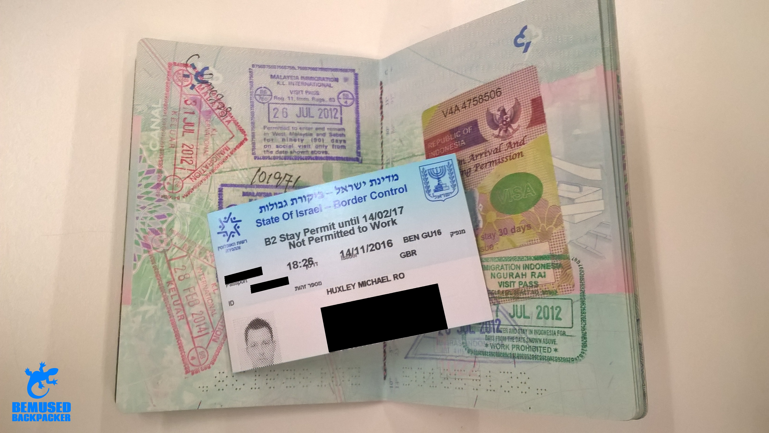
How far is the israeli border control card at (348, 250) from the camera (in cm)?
20.4
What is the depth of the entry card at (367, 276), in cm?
20.4
